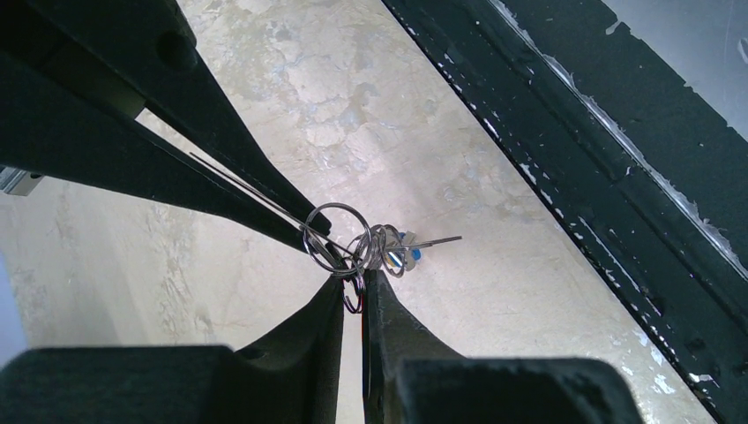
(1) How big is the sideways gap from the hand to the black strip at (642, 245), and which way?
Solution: Right 18.4 cm
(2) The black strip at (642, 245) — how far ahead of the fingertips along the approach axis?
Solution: 7.1 cm
